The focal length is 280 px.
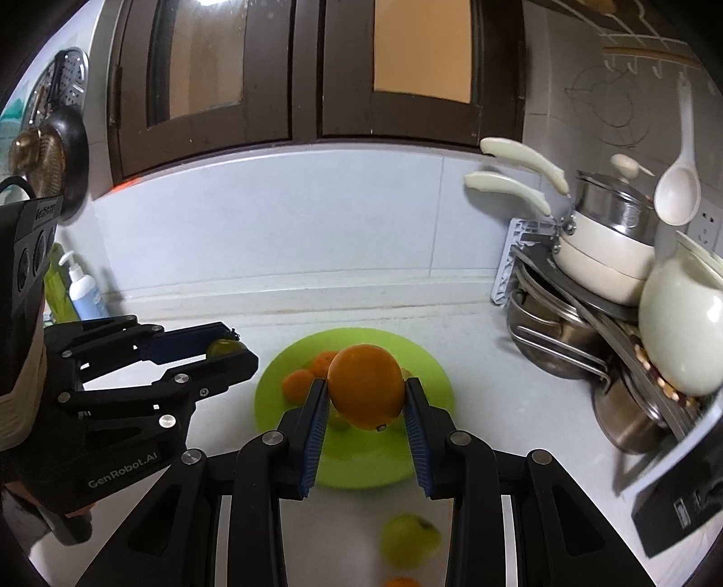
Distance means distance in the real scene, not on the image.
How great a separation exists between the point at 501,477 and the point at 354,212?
0.37 meters

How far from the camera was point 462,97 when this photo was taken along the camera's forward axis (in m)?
0.35

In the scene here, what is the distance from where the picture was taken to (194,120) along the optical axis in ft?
0.98

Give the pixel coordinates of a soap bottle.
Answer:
[83,293]

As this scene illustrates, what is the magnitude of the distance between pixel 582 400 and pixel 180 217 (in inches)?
25.22

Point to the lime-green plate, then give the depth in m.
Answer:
(433, 375), 0.316 m

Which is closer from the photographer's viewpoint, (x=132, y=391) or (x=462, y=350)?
(x=132, y=391)

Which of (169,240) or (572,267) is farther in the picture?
(169,240)

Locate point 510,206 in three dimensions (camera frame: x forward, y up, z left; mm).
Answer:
(385, 169, -236)

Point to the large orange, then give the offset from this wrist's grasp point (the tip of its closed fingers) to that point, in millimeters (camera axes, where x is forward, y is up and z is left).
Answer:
[365, 390], offset (-28, 6, 1)

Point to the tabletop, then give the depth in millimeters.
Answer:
(496, 406), 295 millimeters

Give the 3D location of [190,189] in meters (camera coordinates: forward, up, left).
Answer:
(0.311, 0.173, 0.249)

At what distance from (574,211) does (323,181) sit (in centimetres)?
34.1

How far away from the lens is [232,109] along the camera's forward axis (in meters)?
0.31

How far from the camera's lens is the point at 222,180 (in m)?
0.32

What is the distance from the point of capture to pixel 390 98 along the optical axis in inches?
12.98

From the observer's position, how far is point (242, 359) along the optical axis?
13.5cm

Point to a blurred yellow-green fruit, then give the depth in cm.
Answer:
[408,539], 14.8 cm

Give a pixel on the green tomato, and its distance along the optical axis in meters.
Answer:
(223, 347), 0.144 meters

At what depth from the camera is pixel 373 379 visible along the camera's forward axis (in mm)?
103

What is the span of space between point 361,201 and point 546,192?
1.033 ft

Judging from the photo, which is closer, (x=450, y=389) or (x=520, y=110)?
(x=450, y=389)

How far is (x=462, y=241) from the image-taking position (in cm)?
41.7
